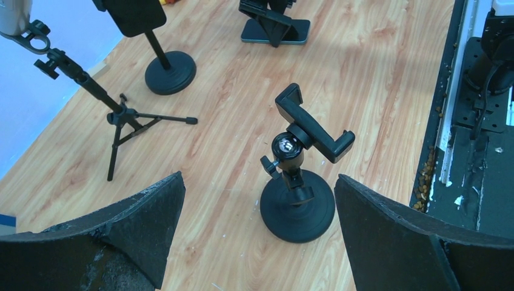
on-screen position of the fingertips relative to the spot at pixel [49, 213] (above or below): above
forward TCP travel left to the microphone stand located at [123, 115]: 0.240 m
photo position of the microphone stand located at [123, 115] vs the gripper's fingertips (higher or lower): higher
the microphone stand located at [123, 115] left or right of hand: left
